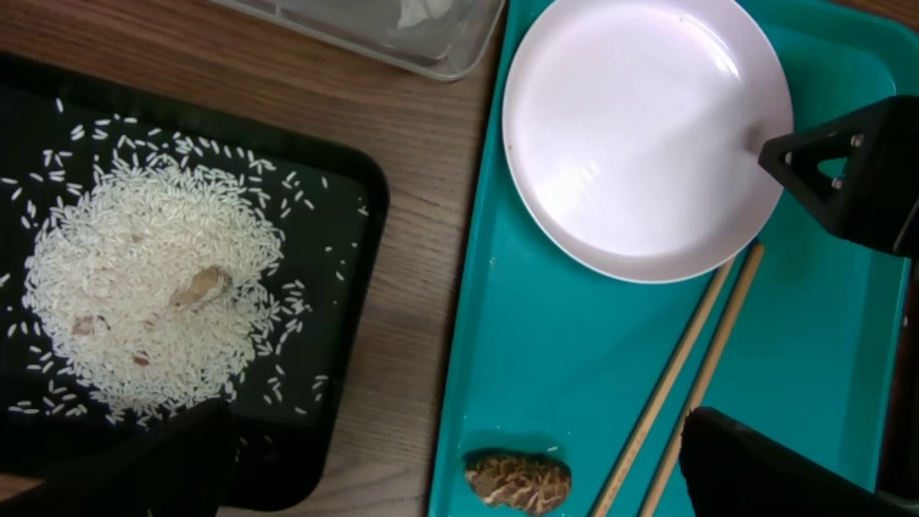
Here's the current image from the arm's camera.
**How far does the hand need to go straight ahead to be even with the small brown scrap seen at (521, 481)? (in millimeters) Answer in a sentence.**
Along the gripper's pointing direction, the small brown scrap seen at (521, 481) lies ahead of the fingertips by 110 millimeters.

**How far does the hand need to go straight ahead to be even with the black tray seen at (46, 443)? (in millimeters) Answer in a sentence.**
Along the gripper's pointing direction, the black tray seen at (46, 443) lies ahead of the fingertips by 103 millimeters.

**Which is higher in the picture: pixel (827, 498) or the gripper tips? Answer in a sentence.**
In the picture, the gripper tips appear higher than pixel (827, 498).

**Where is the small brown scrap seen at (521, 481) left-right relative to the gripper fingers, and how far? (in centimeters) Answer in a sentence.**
The lateral shift required before the jaws line up with the small brown scrap seen at (521, 481) is 3.5 centimeters right.

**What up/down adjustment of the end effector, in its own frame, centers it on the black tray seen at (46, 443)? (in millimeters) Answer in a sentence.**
For the arm to point straight at the black tray seen at (46, 443), its up/down shift in the end effector's frame is 120 millimeters down.

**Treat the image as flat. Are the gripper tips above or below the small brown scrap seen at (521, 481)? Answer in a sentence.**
In the image, the gripper tips are above the small brown scrap seen at (521, 481).

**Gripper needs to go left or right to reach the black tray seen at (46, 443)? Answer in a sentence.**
Relative to the gripper, the black tray seen at (46, 443) is on the left.

